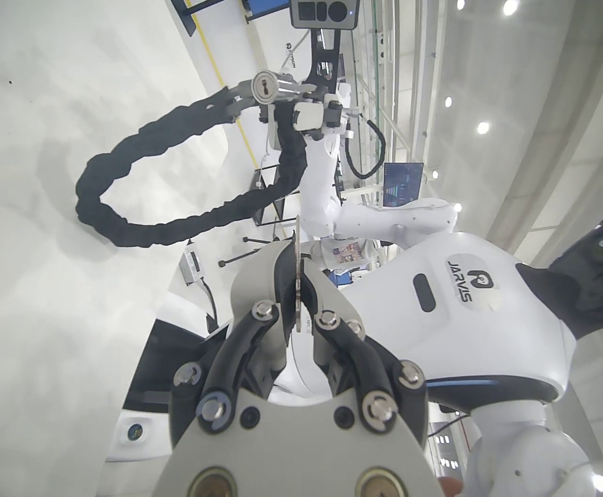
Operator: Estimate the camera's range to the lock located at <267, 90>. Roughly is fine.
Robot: 6 in
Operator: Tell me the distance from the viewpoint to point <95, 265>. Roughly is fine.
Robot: 10 in
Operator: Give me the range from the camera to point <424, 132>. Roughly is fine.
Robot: 169 in
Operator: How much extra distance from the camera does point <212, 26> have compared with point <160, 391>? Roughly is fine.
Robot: 56 in
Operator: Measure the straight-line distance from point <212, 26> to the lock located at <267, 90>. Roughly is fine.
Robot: 130 in
